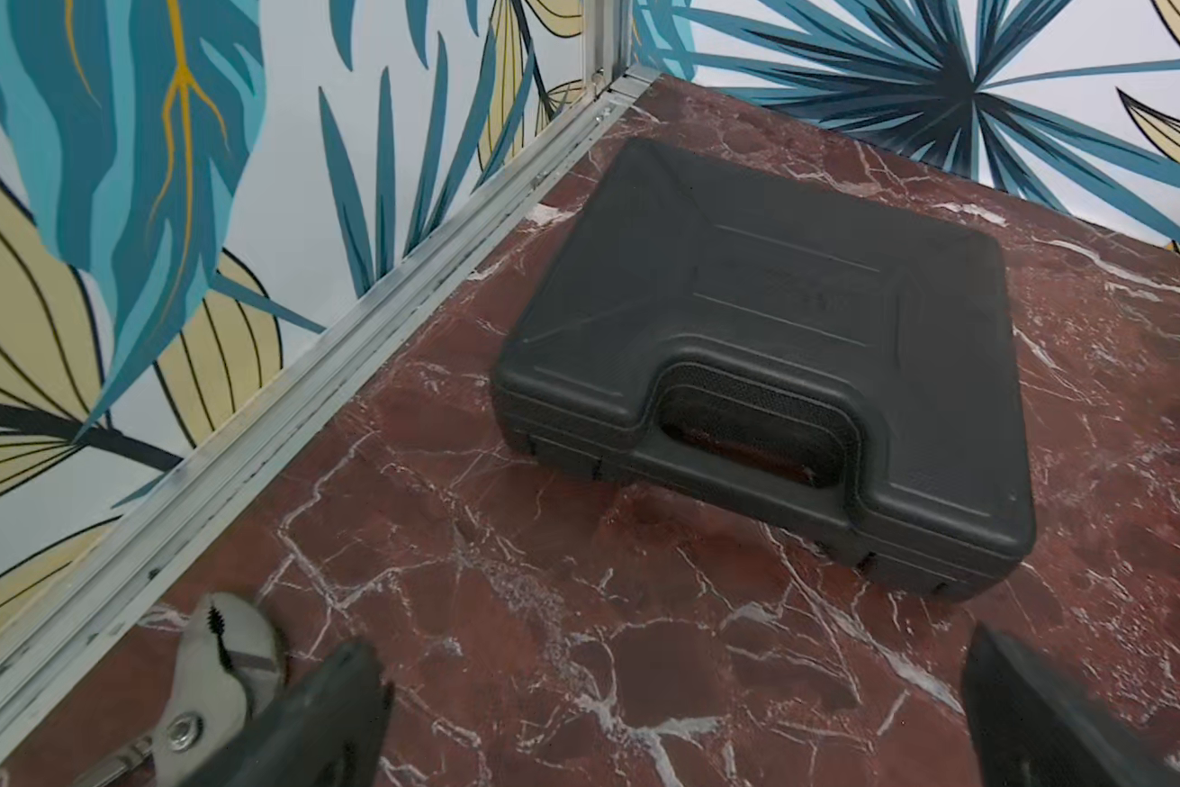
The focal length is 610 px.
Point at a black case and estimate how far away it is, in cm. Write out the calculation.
Pixel: (759, 348)
Endpoints: (548, 271), (1025, 440)
Size in pixels = √((1025 − 548)² + (440 − 271)²) = 506 px
True size ≈ 22.2 cm
Depth = focal length × true size ÷ size in pixels = 610 × 22.2 ÷ 506 = 26.8 cm
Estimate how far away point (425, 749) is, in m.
0.22
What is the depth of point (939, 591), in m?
0.26
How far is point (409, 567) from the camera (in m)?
0.26
